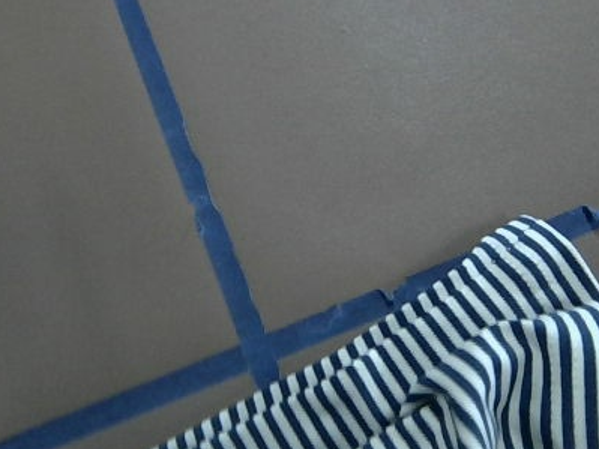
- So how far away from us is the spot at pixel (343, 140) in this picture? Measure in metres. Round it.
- The depth is 0.27 metres.
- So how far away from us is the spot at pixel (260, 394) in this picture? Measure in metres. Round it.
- The depth is 0.23 metres.
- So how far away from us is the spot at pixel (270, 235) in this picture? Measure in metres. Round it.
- The depth is 0.26 metres.
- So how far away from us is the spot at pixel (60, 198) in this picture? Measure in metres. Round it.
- The depth is 0.27 metres.
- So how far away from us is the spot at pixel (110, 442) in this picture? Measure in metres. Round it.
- The depth is 0.24 metres.
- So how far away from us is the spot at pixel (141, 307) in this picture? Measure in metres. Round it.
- The depth is 0.25 metres.
